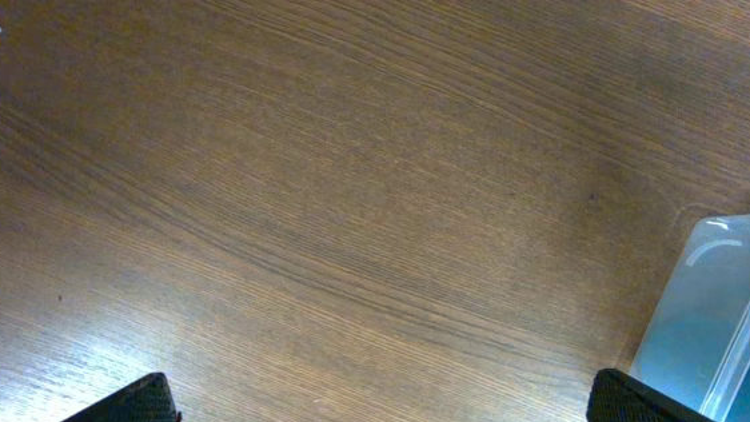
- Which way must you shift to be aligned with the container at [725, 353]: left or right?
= right
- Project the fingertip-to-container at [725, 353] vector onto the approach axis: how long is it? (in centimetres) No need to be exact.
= 9
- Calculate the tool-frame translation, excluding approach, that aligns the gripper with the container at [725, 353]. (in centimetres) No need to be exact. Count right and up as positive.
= (17, -7)
